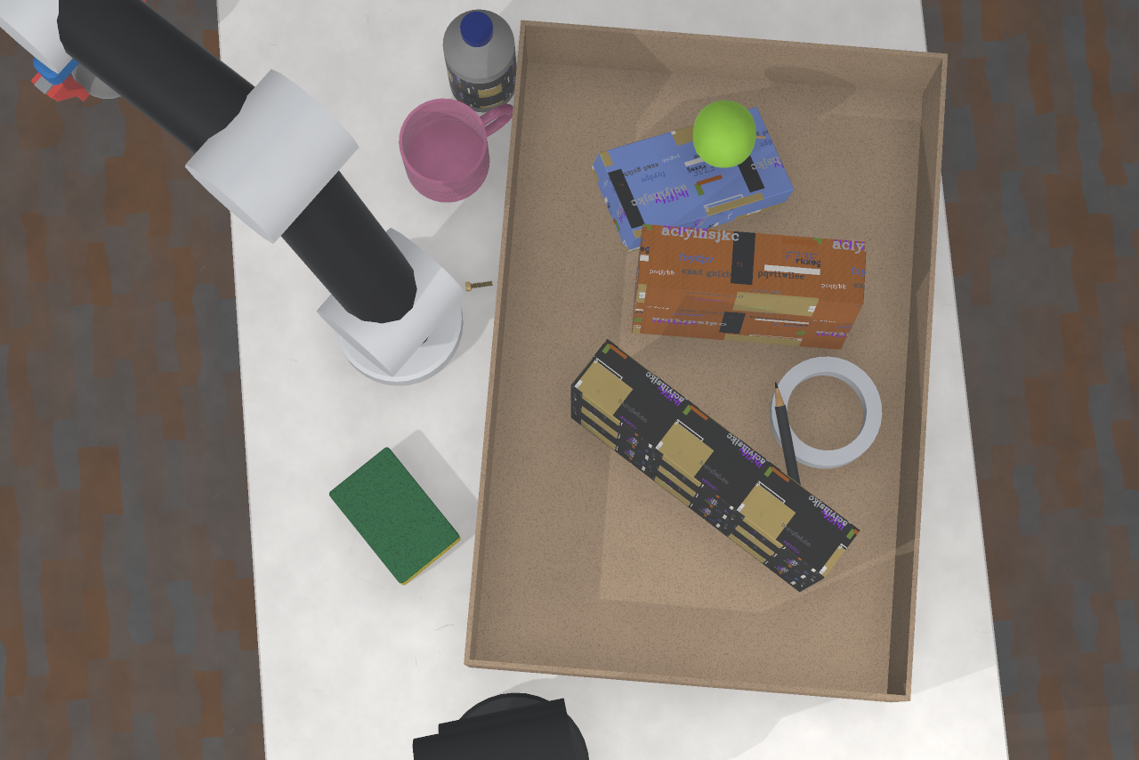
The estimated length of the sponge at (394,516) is 0.11 meters.
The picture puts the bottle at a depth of 2.04 meters.
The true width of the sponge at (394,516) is 0.07 meters.
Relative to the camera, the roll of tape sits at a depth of 2.10 meters.
